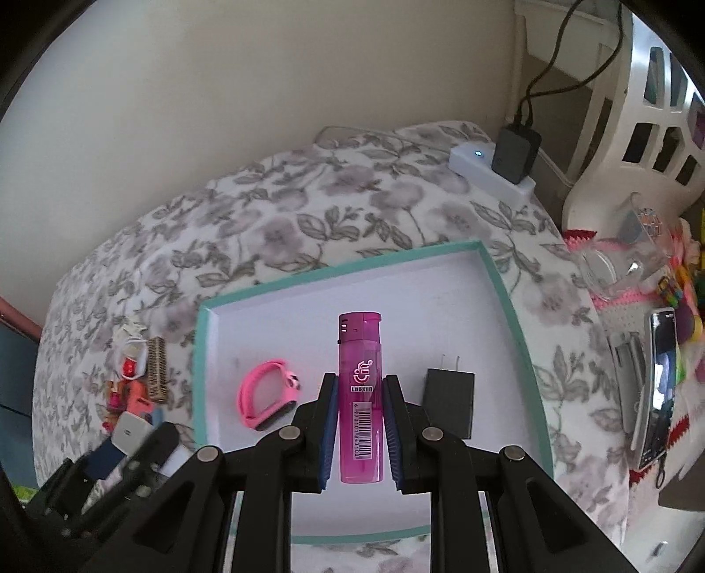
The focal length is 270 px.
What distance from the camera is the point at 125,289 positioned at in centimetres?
34.3

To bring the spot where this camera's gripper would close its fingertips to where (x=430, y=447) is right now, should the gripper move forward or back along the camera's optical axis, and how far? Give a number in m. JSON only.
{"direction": "back", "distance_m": 0.058}

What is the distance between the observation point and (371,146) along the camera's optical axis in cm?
37.1

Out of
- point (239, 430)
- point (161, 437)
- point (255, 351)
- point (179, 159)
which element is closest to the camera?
point (161, 437)

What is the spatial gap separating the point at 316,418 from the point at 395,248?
8.95 inches

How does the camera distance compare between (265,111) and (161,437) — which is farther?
(265,111)

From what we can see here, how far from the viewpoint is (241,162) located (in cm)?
42.5

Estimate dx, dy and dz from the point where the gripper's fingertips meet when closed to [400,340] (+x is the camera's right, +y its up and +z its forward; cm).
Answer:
(3.7, 1.0, 10.9)

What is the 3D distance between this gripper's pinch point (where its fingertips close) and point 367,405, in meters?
0.01

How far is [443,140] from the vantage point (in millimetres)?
356

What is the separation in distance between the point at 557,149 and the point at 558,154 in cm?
1.8

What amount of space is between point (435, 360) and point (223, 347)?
0.22 metres

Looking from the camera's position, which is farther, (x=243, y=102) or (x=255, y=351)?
(x=243, y=102)

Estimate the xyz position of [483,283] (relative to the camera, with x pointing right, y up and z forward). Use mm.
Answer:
(124, 27, 246)

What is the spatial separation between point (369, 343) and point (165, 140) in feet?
1.76

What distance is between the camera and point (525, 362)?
191 millimetres

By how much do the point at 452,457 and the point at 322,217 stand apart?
0.990 ft

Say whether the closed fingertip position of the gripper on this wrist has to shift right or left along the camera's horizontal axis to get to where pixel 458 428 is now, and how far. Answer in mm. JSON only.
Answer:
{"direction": "right", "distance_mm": 72}

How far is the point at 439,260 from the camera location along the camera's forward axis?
0.25m

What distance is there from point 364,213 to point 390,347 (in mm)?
166

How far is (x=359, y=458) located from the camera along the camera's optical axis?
0.11 metres

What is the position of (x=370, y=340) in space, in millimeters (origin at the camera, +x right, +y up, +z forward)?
(6, -14, 125)

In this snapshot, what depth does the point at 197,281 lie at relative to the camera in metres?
0.32

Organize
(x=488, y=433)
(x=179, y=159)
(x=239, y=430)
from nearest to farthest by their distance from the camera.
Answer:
(x=488, y=433), (x=239, y=430), (x=179, y=159)

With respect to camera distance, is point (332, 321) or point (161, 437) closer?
point (161, 437)

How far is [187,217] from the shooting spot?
15.02 inches

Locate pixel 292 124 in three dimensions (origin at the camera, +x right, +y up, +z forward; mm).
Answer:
(-114, 326, 383)
